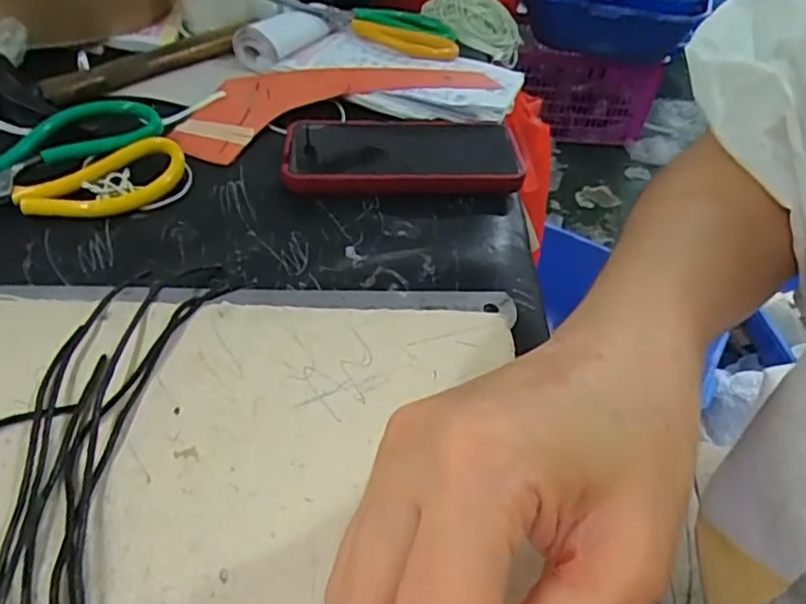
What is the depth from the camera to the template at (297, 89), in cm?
52.1
